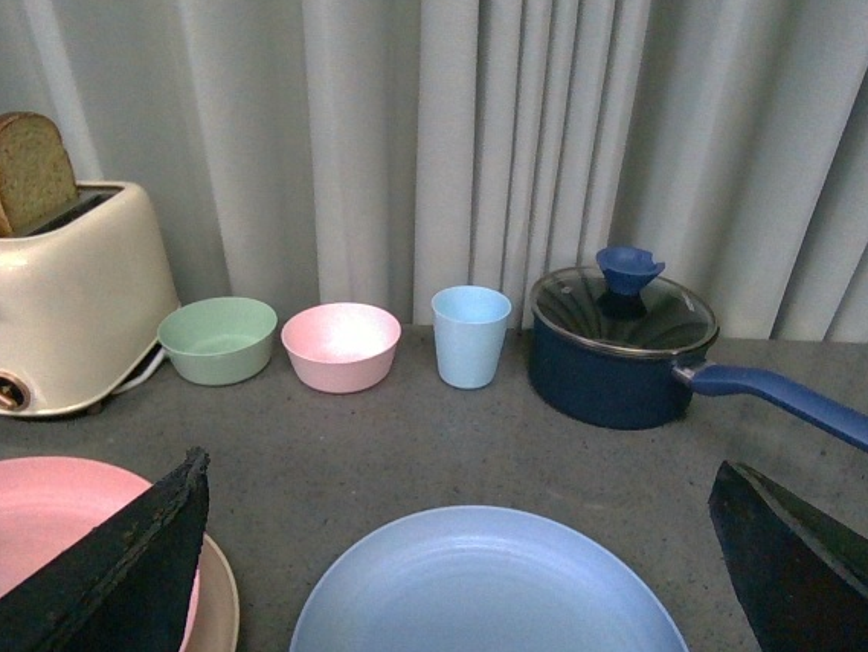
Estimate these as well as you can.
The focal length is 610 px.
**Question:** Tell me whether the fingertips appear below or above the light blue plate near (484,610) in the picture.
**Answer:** above

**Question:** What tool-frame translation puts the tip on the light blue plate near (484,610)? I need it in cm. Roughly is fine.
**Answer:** right: 4cm; down: 27cm; forward: 17cm

